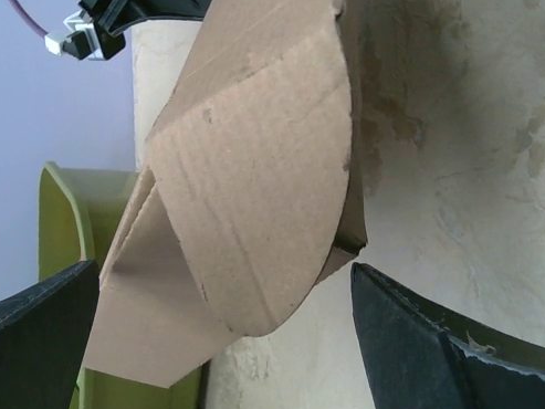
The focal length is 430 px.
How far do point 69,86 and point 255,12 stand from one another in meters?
0.664

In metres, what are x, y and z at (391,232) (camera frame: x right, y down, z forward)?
(0.087, 0.021, 0.322)

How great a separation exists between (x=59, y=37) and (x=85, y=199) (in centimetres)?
15.5

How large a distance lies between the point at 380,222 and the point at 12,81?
0.604 metres

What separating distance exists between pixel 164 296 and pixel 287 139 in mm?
100

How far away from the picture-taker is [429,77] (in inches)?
11.50

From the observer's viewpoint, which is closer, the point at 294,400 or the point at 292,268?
the point at 292,268

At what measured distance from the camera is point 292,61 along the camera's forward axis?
3.37 inches

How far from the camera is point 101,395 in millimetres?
443

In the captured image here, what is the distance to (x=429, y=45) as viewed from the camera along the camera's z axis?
0.290 metres

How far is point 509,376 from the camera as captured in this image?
63mm

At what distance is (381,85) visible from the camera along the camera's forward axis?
0.323m

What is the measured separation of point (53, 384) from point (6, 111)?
0.656 m

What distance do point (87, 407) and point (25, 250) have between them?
326 mm

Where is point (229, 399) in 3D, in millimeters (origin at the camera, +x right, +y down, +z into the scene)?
(-52, 235, 519)

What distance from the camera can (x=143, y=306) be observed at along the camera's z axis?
0.172 metres

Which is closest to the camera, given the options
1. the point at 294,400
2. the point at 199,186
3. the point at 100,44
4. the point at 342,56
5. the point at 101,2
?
the point at 342,56

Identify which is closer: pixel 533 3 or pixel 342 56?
pixel 342 56

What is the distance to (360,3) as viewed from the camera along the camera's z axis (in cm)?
33.3

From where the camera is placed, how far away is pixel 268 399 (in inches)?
17.94

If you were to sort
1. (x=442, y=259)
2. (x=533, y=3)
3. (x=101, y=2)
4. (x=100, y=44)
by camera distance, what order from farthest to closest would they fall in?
1. (x=100, y=44)
2. (x=101, y=2)
3. (x=442, y=259)
4. (x=533, y=3)

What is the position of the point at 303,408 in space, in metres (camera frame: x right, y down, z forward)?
(0.029, 0.193, 0.411)

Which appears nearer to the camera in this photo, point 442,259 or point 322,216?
point 322,216
